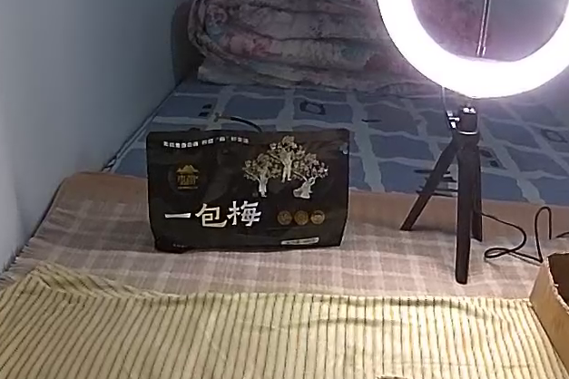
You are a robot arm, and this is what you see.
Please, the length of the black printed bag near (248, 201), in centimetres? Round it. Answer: 24 cm.
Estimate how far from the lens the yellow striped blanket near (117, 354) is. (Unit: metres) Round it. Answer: 0.50 m.
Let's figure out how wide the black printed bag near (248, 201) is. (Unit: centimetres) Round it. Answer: 14 cm.
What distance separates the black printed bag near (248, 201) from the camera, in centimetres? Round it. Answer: 65 cm.
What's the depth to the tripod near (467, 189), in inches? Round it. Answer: 25 in.
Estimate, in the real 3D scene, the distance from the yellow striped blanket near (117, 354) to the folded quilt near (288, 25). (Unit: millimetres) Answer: 1006 mm.
